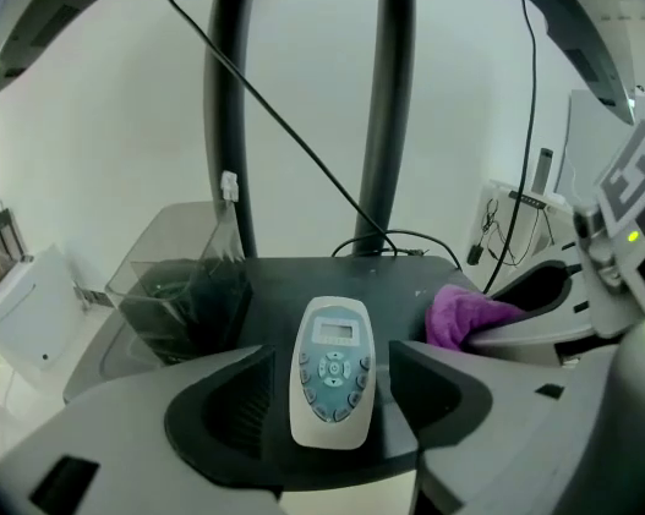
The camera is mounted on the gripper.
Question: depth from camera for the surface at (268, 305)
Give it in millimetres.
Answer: 187 mm

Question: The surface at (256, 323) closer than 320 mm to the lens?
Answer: yes

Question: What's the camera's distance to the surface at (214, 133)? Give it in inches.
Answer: 7.2 in

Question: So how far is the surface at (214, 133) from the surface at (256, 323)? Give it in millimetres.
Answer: 222 mm

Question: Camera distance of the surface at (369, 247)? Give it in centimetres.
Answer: 27.0 cm

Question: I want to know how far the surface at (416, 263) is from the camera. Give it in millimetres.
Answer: 243 mm

